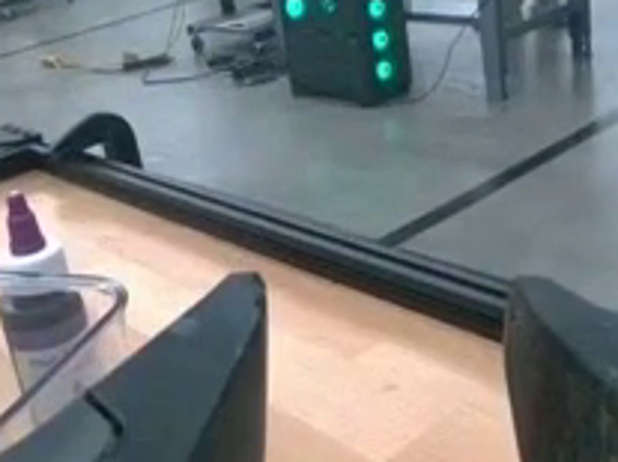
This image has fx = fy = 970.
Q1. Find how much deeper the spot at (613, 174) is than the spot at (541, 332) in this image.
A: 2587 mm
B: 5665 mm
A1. A

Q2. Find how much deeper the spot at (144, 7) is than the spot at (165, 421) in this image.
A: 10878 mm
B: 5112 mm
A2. B

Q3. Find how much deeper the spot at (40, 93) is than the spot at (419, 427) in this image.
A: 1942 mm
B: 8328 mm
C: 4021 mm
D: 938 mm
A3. C

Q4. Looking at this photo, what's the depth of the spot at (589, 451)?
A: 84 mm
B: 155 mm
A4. A

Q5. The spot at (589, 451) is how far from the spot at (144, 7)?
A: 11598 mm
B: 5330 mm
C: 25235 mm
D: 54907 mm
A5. B

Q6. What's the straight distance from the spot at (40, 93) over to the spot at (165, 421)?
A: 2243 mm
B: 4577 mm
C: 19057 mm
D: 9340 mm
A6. B

